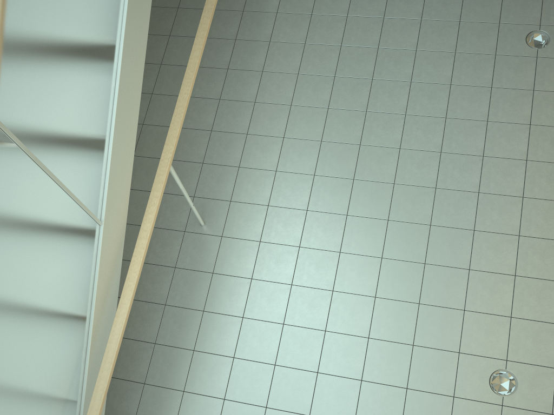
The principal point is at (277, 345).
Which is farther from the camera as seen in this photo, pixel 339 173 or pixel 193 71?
pixel 339 173

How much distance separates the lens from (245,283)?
3623mm

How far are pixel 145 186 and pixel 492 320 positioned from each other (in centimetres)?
300

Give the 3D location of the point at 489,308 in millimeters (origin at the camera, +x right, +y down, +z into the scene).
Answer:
(1546, -266, 3339)

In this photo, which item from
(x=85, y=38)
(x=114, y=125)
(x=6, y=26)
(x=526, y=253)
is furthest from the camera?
(x=526, y=253)

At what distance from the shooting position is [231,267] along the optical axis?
3.67m

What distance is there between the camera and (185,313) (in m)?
3.63

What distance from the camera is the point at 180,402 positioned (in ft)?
11.4

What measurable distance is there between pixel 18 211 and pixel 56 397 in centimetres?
99

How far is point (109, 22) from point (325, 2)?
2.66 meters

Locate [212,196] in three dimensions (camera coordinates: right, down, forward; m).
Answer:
(-0.54, -1.24, 3.84)

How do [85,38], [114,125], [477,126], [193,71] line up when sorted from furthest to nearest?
[477,126] → [193,71] → [114,125] → [85,38]

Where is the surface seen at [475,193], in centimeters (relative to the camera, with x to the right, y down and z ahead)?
(154, -118, 356)

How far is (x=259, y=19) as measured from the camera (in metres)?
4.22

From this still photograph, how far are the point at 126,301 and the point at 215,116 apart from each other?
218 centimetres

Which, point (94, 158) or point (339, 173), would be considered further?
point (339, 173)

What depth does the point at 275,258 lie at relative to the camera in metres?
3.64

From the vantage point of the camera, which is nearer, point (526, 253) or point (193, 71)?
point (193, 71)

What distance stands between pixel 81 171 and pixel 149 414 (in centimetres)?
181

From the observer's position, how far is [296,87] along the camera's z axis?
13.1 ft

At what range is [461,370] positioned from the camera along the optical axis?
3.26 m

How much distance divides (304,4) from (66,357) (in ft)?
12.7

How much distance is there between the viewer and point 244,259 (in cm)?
367
